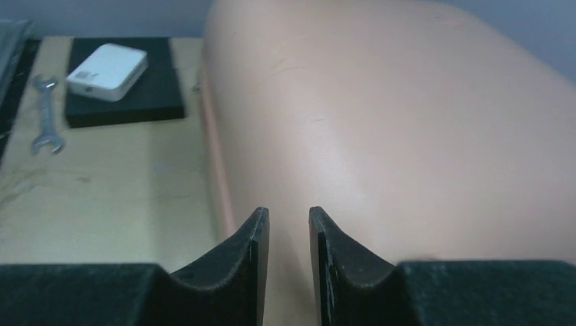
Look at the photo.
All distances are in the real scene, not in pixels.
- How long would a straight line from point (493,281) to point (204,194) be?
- 16.5 in or so.
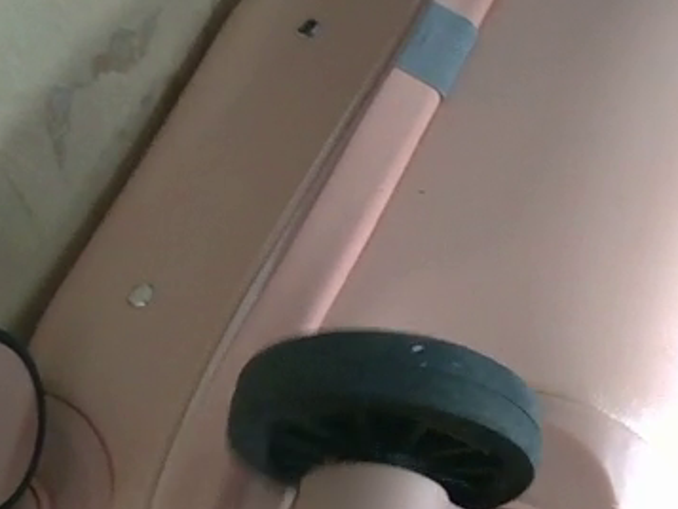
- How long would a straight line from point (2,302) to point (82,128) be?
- 2.6 in or so.
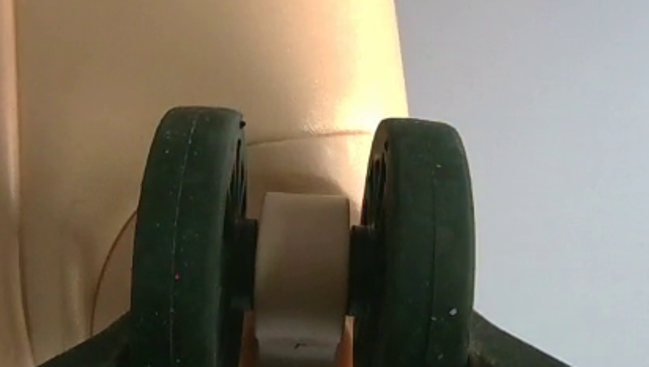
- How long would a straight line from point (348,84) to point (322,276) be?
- 2.5 in or so.
